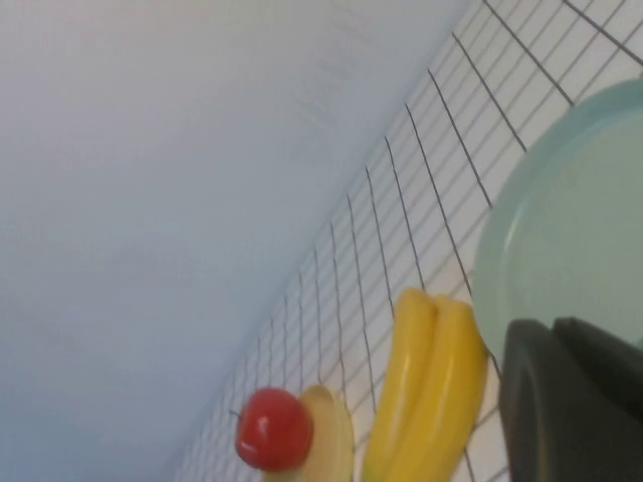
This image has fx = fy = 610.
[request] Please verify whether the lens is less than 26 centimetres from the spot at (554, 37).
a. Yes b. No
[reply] b
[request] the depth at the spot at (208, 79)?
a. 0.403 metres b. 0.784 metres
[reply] b
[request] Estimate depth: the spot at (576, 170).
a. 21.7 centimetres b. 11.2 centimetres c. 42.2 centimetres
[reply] c
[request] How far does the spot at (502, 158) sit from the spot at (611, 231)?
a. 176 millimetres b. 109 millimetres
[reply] a
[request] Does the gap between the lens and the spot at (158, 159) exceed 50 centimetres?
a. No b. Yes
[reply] b
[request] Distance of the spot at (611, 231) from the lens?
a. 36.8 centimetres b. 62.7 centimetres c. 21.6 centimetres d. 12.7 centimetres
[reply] a
